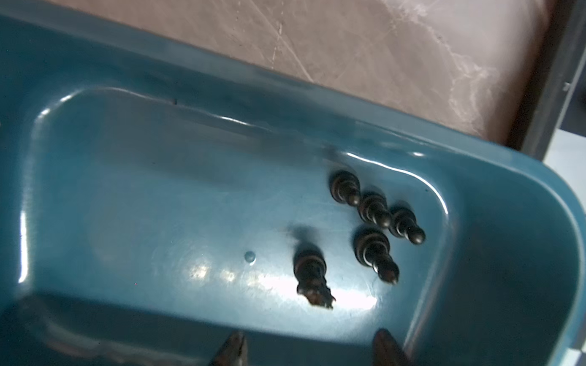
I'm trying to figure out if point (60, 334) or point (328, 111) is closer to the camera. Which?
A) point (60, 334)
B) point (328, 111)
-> B
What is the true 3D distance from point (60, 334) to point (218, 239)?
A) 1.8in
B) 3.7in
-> B
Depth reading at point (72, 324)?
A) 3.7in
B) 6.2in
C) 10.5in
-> B
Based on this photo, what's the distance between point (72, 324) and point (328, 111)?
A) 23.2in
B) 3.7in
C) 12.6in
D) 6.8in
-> D
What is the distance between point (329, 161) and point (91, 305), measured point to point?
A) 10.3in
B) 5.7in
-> B
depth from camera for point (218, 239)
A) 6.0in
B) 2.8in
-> A
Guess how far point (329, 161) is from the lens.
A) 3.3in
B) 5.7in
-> B
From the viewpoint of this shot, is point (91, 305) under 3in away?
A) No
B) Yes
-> A
